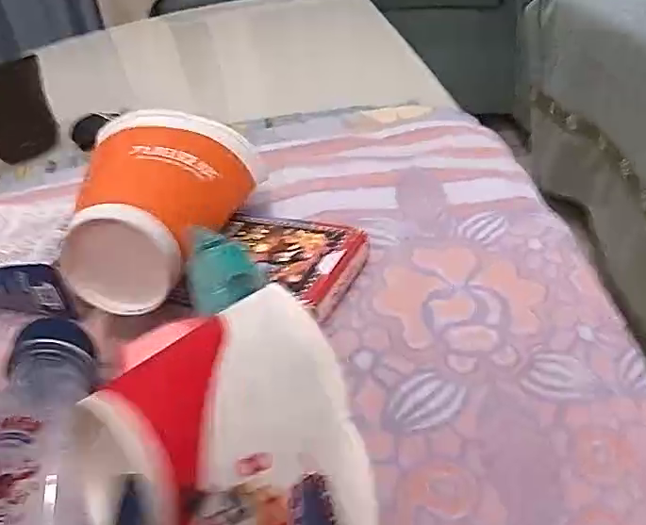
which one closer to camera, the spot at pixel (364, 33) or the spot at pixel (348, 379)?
spot at pixel (348, 379)

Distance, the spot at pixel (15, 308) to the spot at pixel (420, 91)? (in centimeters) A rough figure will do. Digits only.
37

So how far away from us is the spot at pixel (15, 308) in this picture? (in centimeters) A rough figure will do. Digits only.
29

